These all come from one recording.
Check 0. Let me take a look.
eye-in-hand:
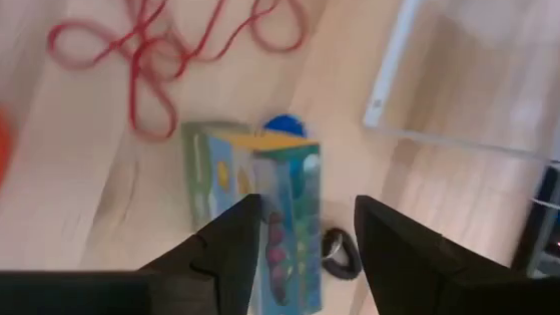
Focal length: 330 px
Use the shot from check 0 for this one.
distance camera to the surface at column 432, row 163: 30.3 cm
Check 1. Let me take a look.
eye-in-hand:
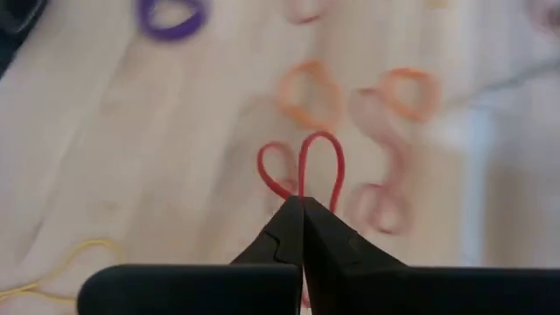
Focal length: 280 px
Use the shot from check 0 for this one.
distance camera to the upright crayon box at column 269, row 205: 10.6 cm
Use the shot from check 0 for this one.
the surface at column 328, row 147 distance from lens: 24.1 cm
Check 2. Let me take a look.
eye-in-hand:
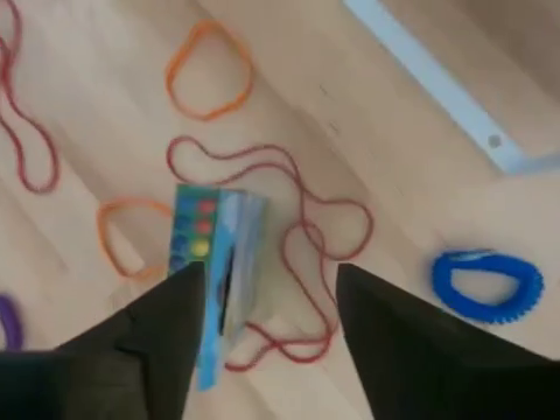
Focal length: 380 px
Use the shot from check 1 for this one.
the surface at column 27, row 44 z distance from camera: 18.8 cm
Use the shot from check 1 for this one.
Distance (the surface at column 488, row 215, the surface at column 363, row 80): 20.0 cm
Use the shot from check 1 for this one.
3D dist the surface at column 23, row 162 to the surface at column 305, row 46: 23.1 cm
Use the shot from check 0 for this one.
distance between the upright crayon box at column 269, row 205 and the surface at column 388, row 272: 4.2 cm
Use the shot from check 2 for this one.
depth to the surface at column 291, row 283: 23.8 cm
